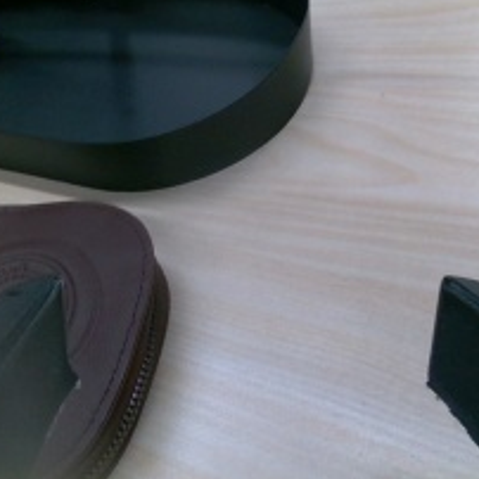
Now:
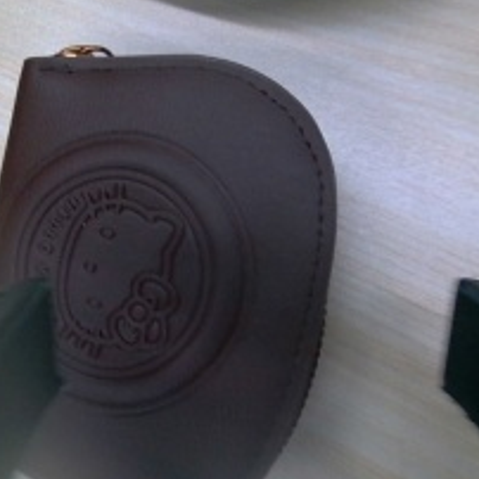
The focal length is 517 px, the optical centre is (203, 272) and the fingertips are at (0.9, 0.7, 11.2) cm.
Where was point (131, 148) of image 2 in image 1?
[36, 245]
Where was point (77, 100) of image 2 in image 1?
[7, 225]
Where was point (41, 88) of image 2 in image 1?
out of view
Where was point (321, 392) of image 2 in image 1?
[151, 415]
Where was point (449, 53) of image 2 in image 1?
[235, 210]
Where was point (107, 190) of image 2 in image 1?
[16, 267]
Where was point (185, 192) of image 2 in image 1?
[66, 265]
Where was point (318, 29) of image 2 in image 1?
[166, 205]
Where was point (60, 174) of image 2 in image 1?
out of view
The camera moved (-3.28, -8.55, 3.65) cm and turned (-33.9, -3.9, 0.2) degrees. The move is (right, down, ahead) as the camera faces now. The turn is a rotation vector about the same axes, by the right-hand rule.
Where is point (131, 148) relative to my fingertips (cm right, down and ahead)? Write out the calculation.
Match in image 1: (36, 245)
Lens distortion: small
Without the rotation = (36, 245) rotated by (33.9, 3.9, -0.2) degrees = (39, -110)
Disparity in y = -110 - 148 = -258 px
Pixels from centre = -110 - 272 = -382 px
Depth = (focal length * move down - pixels from centre * move ahead) / disparity = (517 * (-8.55) - (-382) * 3.65) / (-258) = (-4420.35 - (-1394.3)) / (-258) = -3026.05 / (-258) = 11.7 cm
Right of the camera = (x - centre x) * depth / focal length = (131 - 203) * 11.7 / 517 = -1.6 cm
Down from the camera = (y - centre y) * depth / focal length = (148 - 272) * 11.7 / 517 = -2.8 cm
Offset = (right, down, depth) - fingertips = (-1.6, -2.8, 11.7) - (0.9, 0.7, 11.2) = (-2.5, -3.5, 0.5) cm
Between the fingers? no
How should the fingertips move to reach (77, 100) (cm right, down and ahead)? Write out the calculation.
Match in image 1: (7, 225)
Lens distortion: small
Without the rotation = (7, 225) rotated by (33.9, 3.9, -0.2) degrees = (-2, -140)
Disparity in y = -140 - 100 = -240 px
Pixels from centre = -140 - 272 = -412 px
Depth = (focal length * move down - pixels from centre * move ahead) / disparity = (517 * (-8.55) - (-412) * 3.65) / (-240) = (-4420.35 - (-1503.8)) / (-240) = -2916.55 / (-240) = 12.2 cm
Right of the camera = (x - centre x) * depth / focal length = (77 - 203) * 12.2 / 517 = -3.0 cm
Down from the camera = (y - centre y) * depth / focal length = (100 - 272) * 12.2 / 517 = -4.1 cm
Offset = (right, down, depth) - fingertips = (-3.0, -4.1, 12.2) - (0.9, 0.7, 11.2) = (-3.9, -4.8, 1.0) cm
Between the fingers? no
